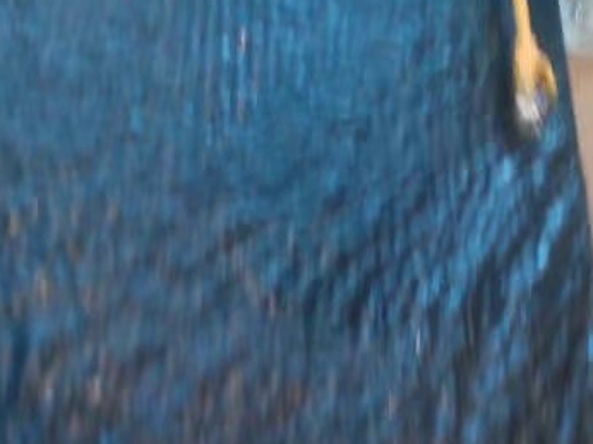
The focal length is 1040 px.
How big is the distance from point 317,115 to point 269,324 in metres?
0.090

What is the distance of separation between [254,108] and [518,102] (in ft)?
0.348

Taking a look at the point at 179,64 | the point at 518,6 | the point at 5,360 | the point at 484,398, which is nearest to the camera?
the point at 5,360

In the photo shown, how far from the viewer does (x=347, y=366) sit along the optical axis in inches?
11.84

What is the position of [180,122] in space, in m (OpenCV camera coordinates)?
(-0.038, -0.032, 0.341)

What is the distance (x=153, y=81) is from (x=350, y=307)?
0.339 feet

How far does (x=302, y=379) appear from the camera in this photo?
0.963 feet

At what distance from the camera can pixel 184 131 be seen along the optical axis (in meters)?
0.339

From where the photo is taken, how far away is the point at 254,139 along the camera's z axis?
13.58 inches

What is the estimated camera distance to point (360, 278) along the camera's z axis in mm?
322

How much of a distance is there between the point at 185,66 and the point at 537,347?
149 mm

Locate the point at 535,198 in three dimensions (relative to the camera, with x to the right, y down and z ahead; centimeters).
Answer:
(8.3, -0.8, 36.8)

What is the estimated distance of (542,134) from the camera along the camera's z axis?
1.283 ft

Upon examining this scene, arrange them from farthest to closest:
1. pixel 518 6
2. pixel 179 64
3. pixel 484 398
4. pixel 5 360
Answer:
pixel 518 6
pixel 179 64
pixel 484 398
pixel 5 360

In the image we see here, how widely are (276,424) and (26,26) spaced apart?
0.533ft

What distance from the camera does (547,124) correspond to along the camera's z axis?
1.298 feet

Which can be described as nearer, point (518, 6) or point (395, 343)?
point (395, 343)

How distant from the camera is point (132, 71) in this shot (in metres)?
0.350

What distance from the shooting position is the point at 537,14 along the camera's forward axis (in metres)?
0.447

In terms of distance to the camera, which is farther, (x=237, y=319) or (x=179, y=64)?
(x=179, y=64)

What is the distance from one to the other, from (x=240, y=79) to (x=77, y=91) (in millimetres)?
57

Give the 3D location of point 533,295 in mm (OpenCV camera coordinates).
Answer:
(77, 24, 340)
